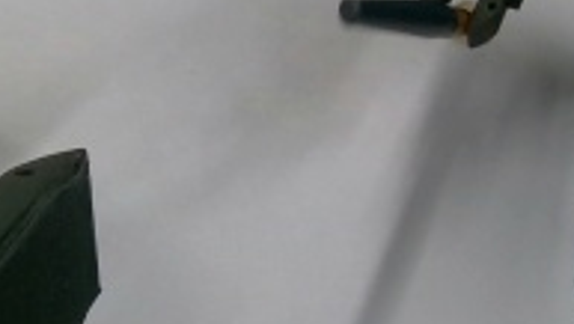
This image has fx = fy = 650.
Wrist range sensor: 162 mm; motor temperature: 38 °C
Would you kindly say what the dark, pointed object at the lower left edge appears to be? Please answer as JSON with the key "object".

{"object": "gripper finger"}

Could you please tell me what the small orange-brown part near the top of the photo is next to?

It is next to the end of a dark cylinder, between that and a greyish angled piece.

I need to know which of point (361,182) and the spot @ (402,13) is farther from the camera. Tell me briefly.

point (361,182)

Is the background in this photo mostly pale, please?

Yes, it is mostly pale.

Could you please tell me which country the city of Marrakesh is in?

Morocco

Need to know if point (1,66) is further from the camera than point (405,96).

no

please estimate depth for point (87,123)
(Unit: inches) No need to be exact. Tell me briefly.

Point (87,123) sits about 11 inches away.

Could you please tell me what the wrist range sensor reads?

162 mm

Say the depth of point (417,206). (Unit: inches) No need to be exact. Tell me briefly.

It's roughly 12 inches from the lens.

